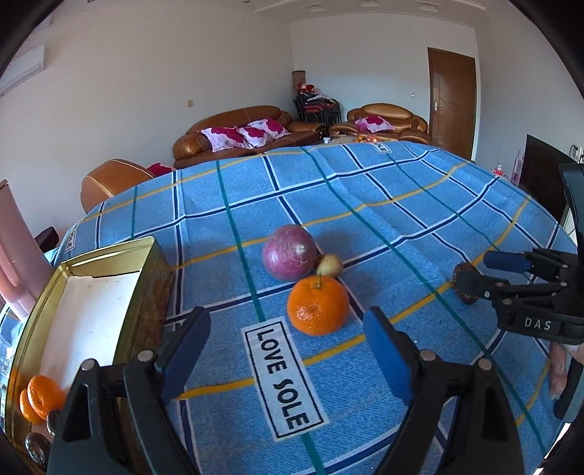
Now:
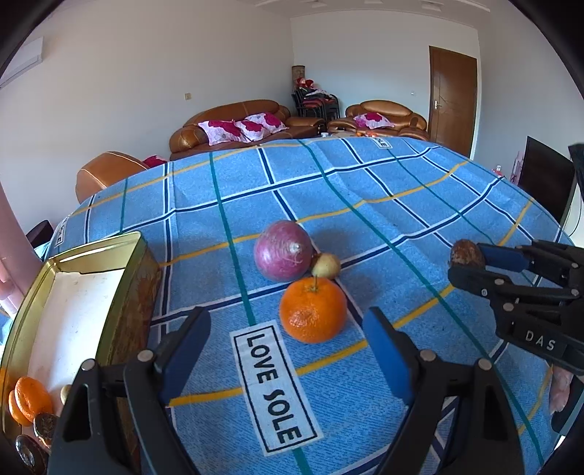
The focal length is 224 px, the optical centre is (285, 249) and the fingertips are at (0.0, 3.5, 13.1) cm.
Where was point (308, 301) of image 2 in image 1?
[314, 296]
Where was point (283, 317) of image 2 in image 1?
[290, 312]
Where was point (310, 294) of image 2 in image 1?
[314, 290]
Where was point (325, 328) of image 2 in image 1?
[329, 321]
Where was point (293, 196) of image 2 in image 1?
[297, 202]
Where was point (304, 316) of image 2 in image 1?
[310, 310]
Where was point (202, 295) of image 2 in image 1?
[214, 295]
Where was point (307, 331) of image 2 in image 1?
[313, 324]
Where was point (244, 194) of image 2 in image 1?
[251, 201]
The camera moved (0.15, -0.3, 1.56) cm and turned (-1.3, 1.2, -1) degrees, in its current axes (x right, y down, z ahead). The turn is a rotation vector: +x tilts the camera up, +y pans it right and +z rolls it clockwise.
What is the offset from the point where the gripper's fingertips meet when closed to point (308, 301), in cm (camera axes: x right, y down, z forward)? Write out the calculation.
Match in image 1: (314, 296)
Lens distortion: small
Corrected for the turn = (314, 296) rotated by (1.3, -1.2, 1) degrees = (308, 291)
Parallax in y = 291 - 301 = -10 px
Pixels from centre = 291 - 249 = 42 px
Depth = (focal length · move down - pixels from centre · move ahead) / parallax = (224 · (-0.3) - 42 · 1.56) / (-10) = (-67.2 - 65.52) / (-10) = -132.72 / (-10) = 13.3 cm
Right of the camera = (x - centre x) · depth / focal length = (308 - 285) · 13.3 / 224 = 1.4 cm
Down from the camera = (y - centre y) · depth / focal length = (301 - 249) · 13.3 / 224 = 3.1 cm
From the fingertips = (right, down, depth) - fingertips = (1.4, 3.1, 13.3) - (0.0, 3.5, 13.1) = (1.4, -0.4, 0.2) cm
Would closing now pinch that exact spot? yes
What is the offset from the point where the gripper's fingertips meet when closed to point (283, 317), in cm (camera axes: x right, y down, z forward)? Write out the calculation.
Match in image 1: (290, 312)
Lens distortion: too large to triangulate
Depth ≈ 14.3 cm
Right of the camera = (x - centre x) · depth / focal length = (283 - 285) · 14.3 / 224 = -0.1 cm
Down from the camera = (y - centre y) · depth / focal length = (317 - 249) · 14.3 / 224 = 4.3 cm
From the fingertips = (right, down, depth) - fingertips = (-0.1, 4.3, 14.3) - (0.0, 3.5, 13.1) = (-0.1, 0.8, 1.2) cm
Would closing now pinch that exact spot? maybe
